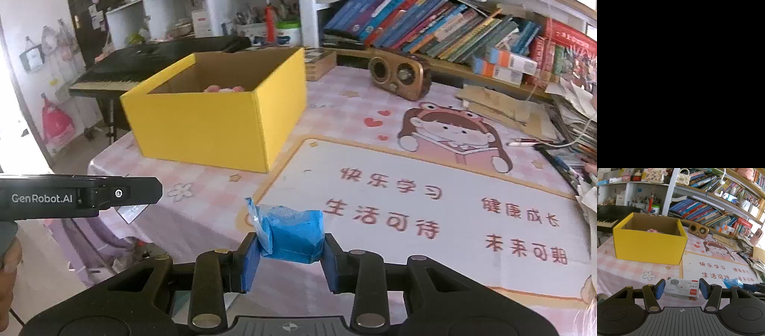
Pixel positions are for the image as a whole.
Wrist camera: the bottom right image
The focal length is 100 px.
Looking through the camera, the yellow box at pixel (650, 248) is about 291 mm away.
The range from the camera to pixel (697, 203) is 734 mm.
The distance from the camera to pixel (671, 289) is 124 mm.
From the lens, pixel (711, 204) is about 718 mm away.
The camera is separated from pixel (714, 193) by 632 mm.
The yellow box at pixel (650, 248) lies at a distance from pixel (671, 289) of about 197 mm.
